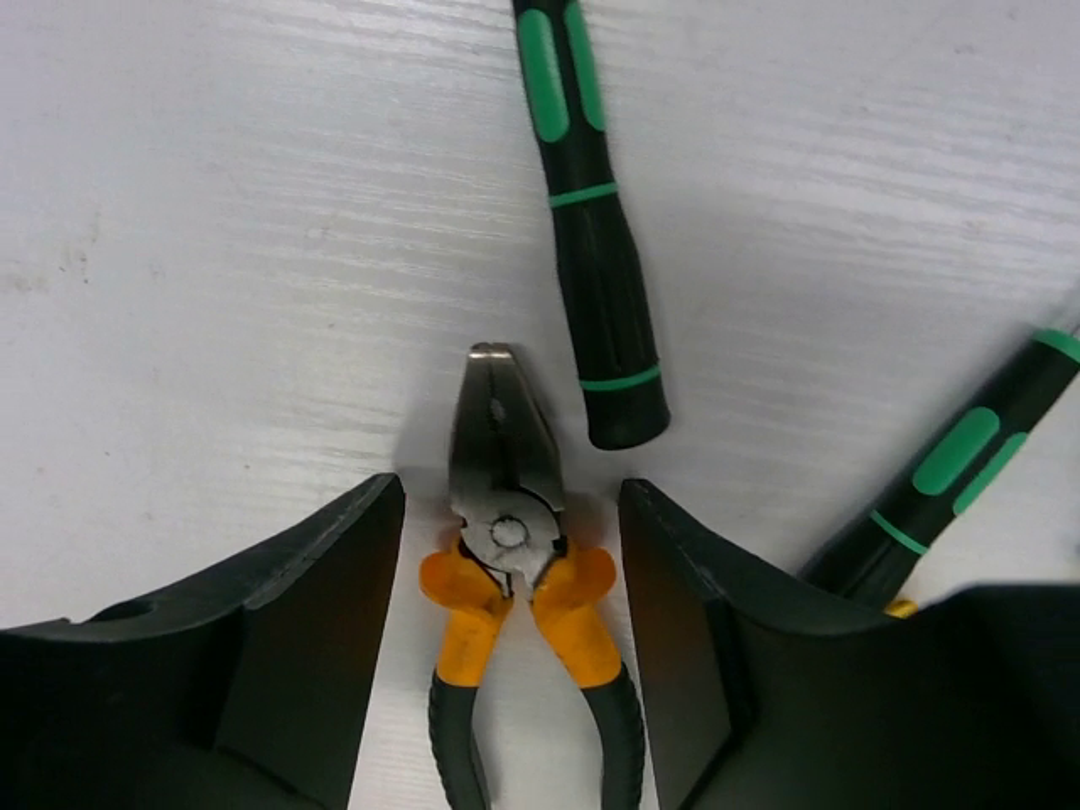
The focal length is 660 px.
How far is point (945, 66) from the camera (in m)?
0.116
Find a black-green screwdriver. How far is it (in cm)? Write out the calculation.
Position in the image: (601, 282)
Endpoints: (554, 227), (623, 213)
Apparent size = √((623 − 554)² + (227 − 213)²) = 70 px
Real size ≈ 1.3 cm
Depth = focal length × real size / apparent size = 660 × 1.3 / 70 = 12.3 cm
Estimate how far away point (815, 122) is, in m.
0.120
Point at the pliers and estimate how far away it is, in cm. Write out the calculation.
Position in the image: (508, 498)
Endpoints: (420, 585), (614, 573)
Apparent size = √((614 − 420)² + (585 − 573)²) = 194 px
Real size ≈ 4.4 cm
Depth = focal length × real size / apparent size = 660 × 4.4 / 194 = 15.0 cm
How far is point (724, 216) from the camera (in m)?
0.127
